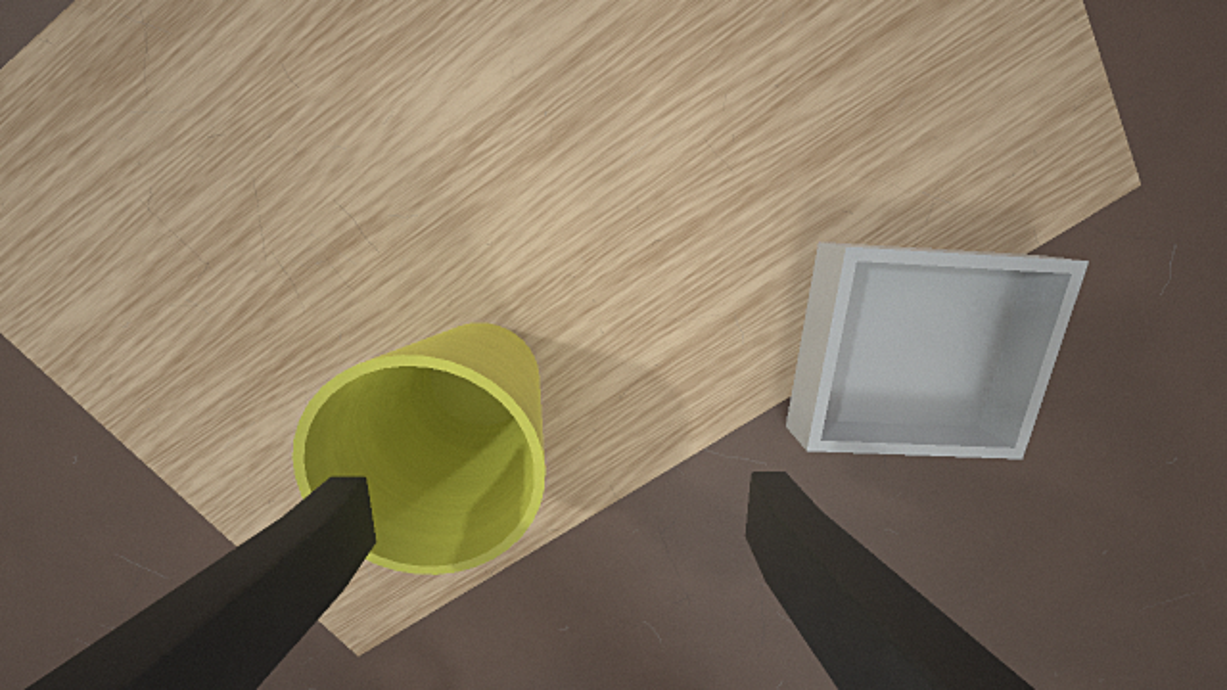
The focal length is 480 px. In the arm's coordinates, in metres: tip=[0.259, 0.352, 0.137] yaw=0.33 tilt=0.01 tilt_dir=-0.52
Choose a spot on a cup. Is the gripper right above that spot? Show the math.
Cup: pixel (434, 447)
Spot straight below the gripper: (575, 382)
Error right in the picture ≈ -0.054 m
Error up in the picture ≈ -0.016 m
Picture right, in the arm's axes = (cos(yaw), sin(yaw)) = (cos(0.33), sin(0.33)) = (0.946, 0.324)
Picture up, in the arm's axes = (-sin(yaw), cos(yaw)) = (-0.324, 0.946)
Move = error right × picture right + error up × picture up = -0.054 × (0.946, 0.324) + (-0.016) × (-0.324, 0.946) = (-0.046, -0.033) m
Goal = tip + move = (0.259, 0.352) + (-0.046, -0.033) = (0.213, 0.319) m
Distance to move = √((-0.046)² + (-0.033)²) = 0.057 m
Lined up (within 0.02 m)? 0.057 ≥ 0.02, so no
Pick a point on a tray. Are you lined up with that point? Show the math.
Tray: pixel (928, 349)
Spot straight below the gripper: (575, 382)
Error right in the picture ≈ 0.153 m
Error up in the picture ≈ 0.014 m
Picture right, in the arm's axes = (cos(yaw), sin(yaw)) = (cos(0.33), sin(0.33)) = (0.946, 0.324)
Picture up, in the arm's axes = (-sin(yaw), cos(yaw)) = (-0.324, 0.946)
Move = error right × picture right + error up × picture up = 0.153 × (0.946, 0.324) + 0.014 × (-0.324, 0.946) = (0.140, 0.063) m
Goal = tip + move = (0.259, 0.352) + (0.140, 0.063) = (0.399, 0.415) m
Distance to move = √(0.140² + 0.063²) = 0.154 m
Lined up (within 0.02 m)? 0.154 ≥ 0.02, so no
